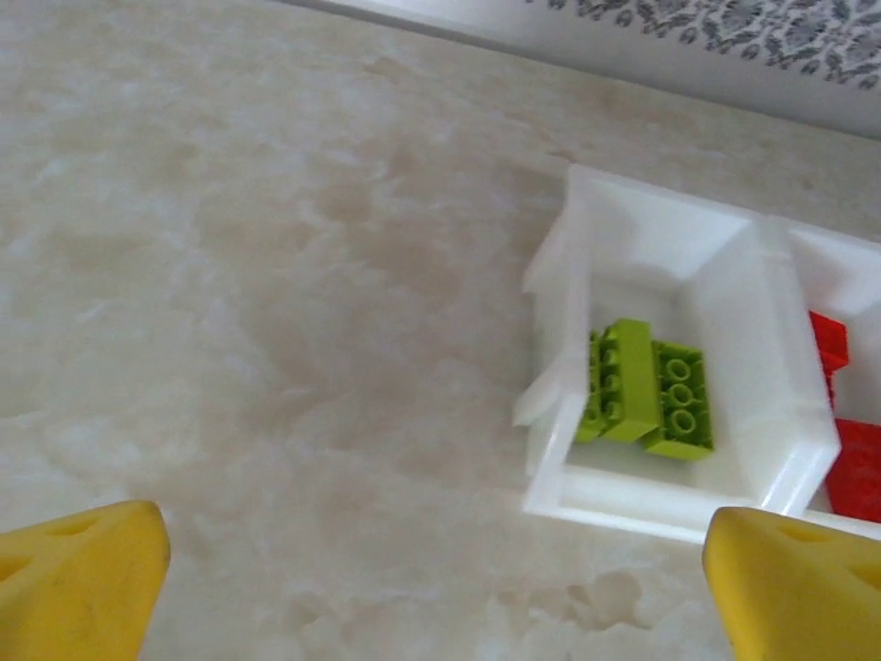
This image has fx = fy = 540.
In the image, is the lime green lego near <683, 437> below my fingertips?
No.
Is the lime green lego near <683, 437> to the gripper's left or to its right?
Confirmed: right.
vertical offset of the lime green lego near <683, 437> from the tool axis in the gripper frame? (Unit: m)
Shift 0.112 m down.
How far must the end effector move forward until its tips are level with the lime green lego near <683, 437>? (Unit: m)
About 0.178 m.
